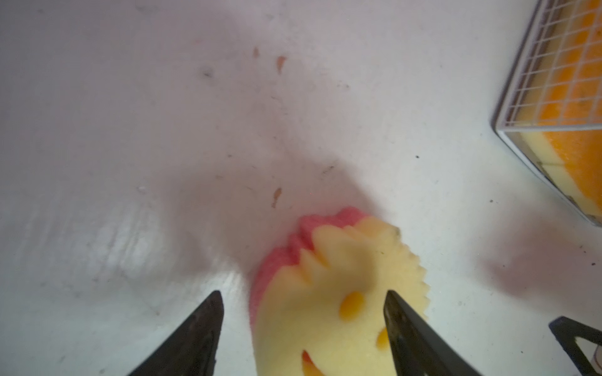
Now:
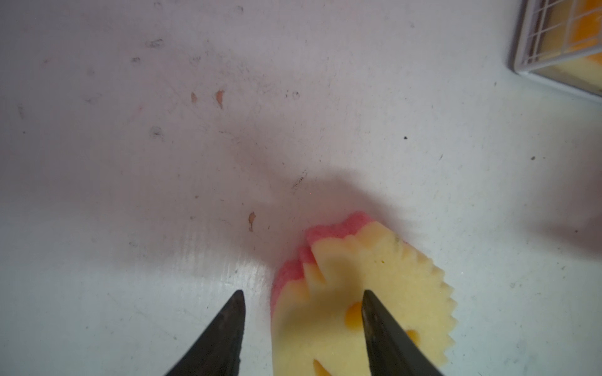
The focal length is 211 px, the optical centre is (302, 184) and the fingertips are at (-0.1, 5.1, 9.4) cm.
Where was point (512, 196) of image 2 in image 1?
[474, 228]
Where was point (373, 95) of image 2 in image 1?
[403, 111]
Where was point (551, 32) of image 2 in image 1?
[525, 108]
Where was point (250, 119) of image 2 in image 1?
[302, 94]
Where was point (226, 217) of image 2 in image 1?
[253, 186]
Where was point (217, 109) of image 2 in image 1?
[275, 74]
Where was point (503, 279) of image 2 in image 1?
[455, 296]
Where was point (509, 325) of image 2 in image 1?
[451, 337]
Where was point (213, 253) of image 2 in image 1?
[230, 223]
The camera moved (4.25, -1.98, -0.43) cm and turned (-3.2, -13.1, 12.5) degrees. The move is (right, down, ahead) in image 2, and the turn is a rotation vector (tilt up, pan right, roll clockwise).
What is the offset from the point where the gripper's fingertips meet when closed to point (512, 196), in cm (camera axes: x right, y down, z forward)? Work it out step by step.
Match in image 1: (474, 228)
Lens distortion: small
With the camera's turn undone = (474, 228) rotated by (3.2, 13.1, -12.5) degrees = (579, 172)
Shift in x = 579 − 512 = 67 px
Pixels from centre = 579 − 302 = 277 px
Depth = (focal length × move right − pixels from centre × move ahead) / shift = (211 × 4.25 − 277 × (-0.43)) / 67 = (896.75 − (-119.11)) / 67 = 1015.86 / 67 = 15.2 cm
Right of the camera = (x − centre x) × depth / focal length = (512 − 302) × 15.2 / 211 = 15.1 cm
Down from the camera = (y − centre y) × depth / focal length = (196 − 184) × 15.2 / 211 = 0.9 cm
From the fingertips = (right, down, depth) − fingertips = (15.1, 0.9, 15.2) − (-0.1, 5.1, 9.4) = (15.2, -4.2, 5.8) cm
Between the fingers? no
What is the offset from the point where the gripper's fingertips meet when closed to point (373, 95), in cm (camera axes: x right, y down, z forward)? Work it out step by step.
Match in image 1: (403, 111)
Lens distortion: small
With the camera's turn undone = (403, 111) rotated by (3.2, 13.1, -12.5) degrees = (450, 56)
Shift in x = 450 − 373 = 77 px
Pixels from centre = 450 − 302 = 148 px
Depth = (focal length × move right − pixels from centre × move ahead) / shift = (211 × 4.25 − 148 × (-0.43)) / 77 = (896.75 − (-63.64)) / 77 = 960.39 / 77 = 12.5 cm
Right of the camera ≈ 4.2 cm
Down from the camera ≈ -5.0 cm
From the fingertips = (right, down, depth) − fingertips = (4.2, -5.0, 12.5) − (-0.1, 5.1, 9.4) = (4.3, -10.1, 3.1) cm
Between the fingers? no
